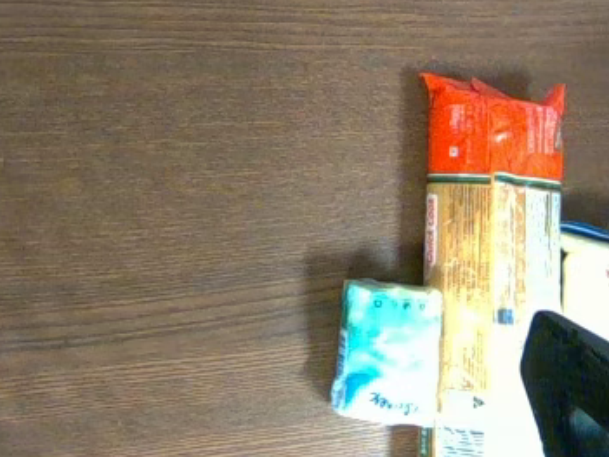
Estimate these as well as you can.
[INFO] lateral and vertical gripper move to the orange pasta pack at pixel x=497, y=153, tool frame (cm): right by 14.5, down by 7.7
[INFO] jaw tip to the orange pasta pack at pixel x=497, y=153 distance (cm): 27.8
